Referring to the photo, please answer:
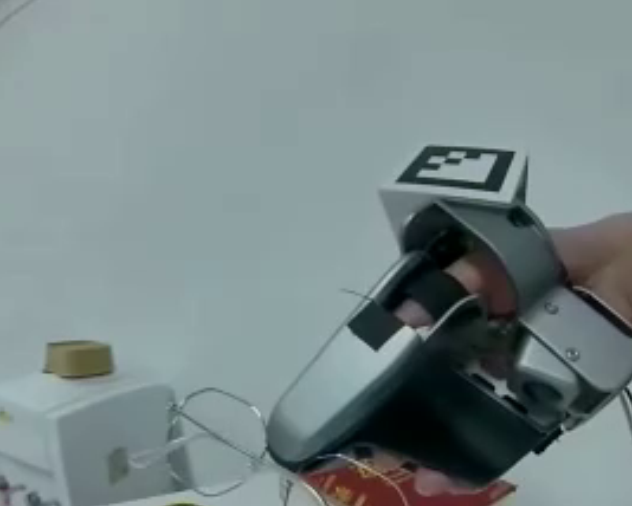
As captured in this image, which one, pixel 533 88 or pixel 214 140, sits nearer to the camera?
pixel 533 88

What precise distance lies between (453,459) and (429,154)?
0.161m

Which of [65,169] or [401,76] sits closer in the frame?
[401,76]

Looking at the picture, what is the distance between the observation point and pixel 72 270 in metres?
0.882

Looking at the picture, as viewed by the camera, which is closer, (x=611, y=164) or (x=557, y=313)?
(x=557, y=313)

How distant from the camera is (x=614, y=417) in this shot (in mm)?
443

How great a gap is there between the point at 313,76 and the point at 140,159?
1.396 ft

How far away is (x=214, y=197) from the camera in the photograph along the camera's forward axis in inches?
30.34

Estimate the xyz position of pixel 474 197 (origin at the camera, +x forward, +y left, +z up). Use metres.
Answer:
(0.153, -0.068, 0.027)

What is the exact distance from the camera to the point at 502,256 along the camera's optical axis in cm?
13.5

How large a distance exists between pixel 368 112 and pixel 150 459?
811mm

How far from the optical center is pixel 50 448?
1.508ft

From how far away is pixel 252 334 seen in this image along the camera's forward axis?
0.698 metres

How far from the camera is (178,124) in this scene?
83.3cm

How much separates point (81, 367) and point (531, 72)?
99.4 cm

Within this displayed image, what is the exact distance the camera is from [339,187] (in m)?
0.692

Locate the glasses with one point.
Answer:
[226,436]

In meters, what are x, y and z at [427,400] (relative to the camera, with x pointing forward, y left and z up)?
(0.136, -0.046, -0.060)
